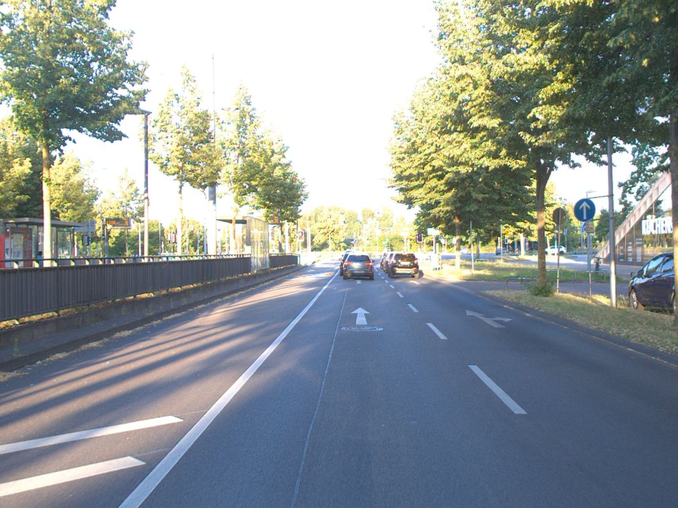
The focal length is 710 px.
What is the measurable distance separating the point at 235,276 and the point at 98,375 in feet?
70.2

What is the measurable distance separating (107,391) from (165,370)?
1364 mm

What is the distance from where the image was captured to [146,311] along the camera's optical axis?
16731 millimetres

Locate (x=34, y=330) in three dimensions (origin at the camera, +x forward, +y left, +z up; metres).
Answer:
(11.02, 4.65, -1.11)

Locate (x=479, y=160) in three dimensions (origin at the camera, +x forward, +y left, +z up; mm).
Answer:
(20735, -4142, 2625)

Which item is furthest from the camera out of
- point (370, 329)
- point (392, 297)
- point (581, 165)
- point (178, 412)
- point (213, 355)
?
point (392, 297)

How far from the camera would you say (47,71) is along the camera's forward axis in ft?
43.0

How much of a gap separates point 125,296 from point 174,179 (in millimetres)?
8896

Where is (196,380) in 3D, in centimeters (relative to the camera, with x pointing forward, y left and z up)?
(858, 170, -145)

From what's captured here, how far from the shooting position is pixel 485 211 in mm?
40410

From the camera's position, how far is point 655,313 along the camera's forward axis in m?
16.6

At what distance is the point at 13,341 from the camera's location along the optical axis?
1036 cm

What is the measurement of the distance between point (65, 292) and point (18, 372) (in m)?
3.53

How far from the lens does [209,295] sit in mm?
22797

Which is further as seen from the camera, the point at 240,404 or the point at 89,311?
the point at 89,311

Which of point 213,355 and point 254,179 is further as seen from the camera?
point 254,179

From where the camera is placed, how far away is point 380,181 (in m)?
44.8

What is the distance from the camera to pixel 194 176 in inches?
920

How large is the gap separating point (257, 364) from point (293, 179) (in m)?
33.7

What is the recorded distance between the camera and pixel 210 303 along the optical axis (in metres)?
21.1

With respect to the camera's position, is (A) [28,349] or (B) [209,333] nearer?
(A) [28,349]

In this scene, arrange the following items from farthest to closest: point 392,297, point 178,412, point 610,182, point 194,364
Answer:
point 392,297 → point 610,182 → point 194,364 → point 178,412

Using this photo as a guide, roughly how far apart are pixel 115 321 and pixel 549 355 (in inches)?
330
